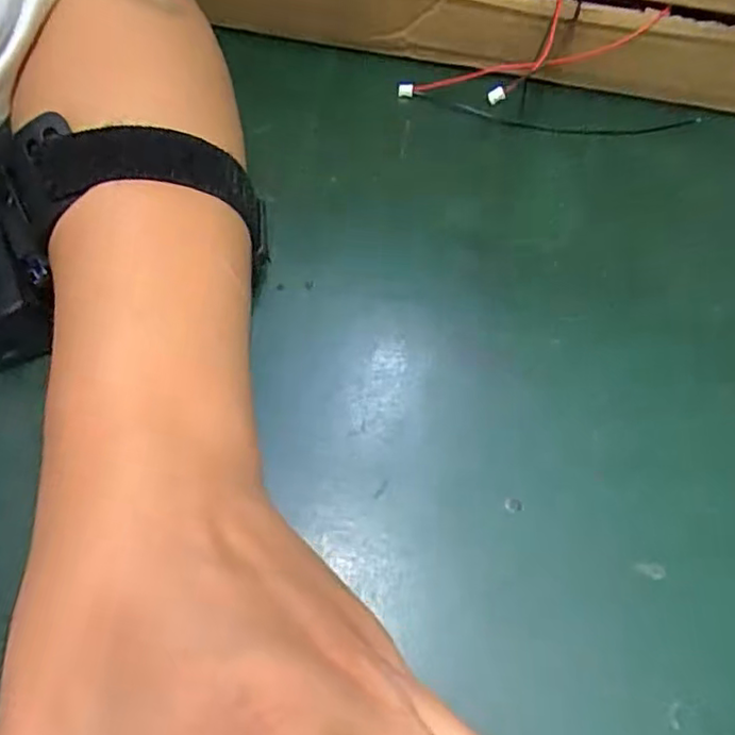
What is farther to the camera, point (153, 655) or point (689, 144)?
point (689, 144)

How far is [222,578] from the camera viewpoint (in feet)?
0.51

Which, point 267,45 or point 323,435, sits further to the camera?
point 267,45

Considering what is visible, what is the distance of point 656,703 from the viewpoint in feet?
0.77

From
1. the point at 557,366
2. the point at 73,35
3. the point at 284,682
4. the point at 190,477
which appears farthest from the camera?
the point at 557,366

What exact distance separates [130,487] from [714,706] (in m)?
0.19

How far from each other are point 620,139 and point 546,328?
11.9cm

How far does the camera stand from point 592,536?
253 mm

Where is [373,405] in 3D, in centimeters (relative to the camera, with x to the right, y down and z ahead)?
(0.2, 1.4, 26.6)

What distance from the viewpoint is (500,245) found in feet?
0.99

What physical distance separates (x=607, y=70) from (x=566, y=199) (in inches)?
2.71

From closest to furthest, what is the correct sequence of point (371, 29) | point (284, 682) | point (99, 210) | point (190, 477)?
point (284, 682)
point (190, 477)
point (99, 210)
point (371, 29)

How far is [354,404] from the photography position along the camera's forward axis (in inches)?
10.45

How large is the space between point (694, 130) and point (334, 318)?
212 millimetres

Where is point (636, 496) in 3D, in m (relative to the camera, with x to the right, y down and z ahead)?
(0.097, 0.045, 0.262)

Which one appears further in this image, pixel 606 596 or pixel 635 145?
pixel 635 145

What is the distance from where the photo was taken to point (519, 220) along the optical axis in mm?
304

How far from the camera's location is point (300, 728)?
12.9 centimetres

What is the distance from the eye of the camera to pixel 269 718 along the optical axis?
13.0cm

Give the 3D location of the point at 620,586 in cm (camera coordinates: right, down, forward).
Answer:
(8.4, 7.2, 24.8)

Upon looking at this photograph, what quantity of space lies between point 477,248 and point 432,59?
107 mm

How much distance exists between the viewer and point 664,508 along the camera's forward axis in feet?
0.86

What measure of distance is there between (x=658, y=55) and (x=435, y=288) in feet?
0.50
